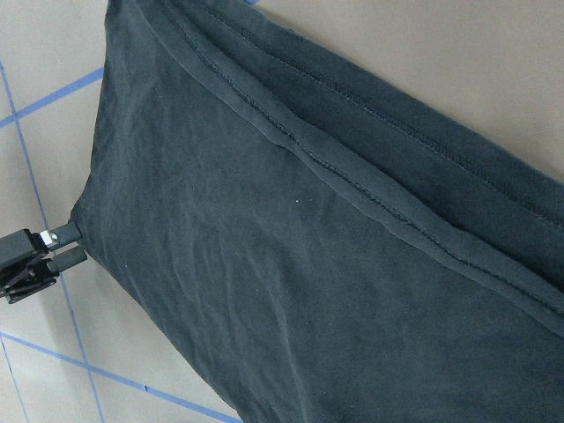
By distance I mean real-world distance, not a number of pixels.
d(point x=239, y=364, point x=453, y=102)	12.1 inches
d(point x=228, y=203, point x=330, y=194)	4.1 inches
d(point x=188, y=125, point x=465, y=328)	10.9 inches
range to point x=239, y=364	15.9 inches
